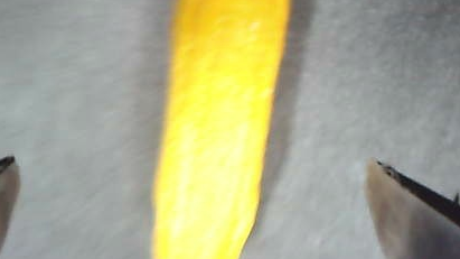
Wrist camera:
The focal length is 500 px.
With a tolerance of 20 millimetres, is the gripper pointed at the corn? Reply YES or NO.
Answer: YES
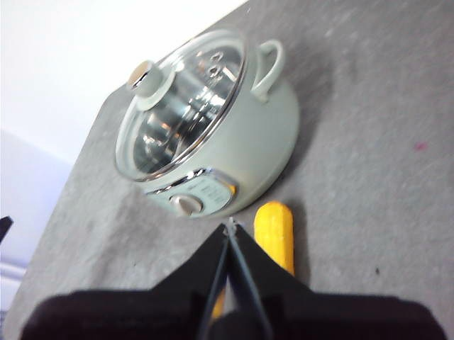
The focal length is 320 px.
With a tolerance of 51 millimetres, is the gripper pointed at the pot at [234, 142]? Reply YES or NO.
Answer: YES
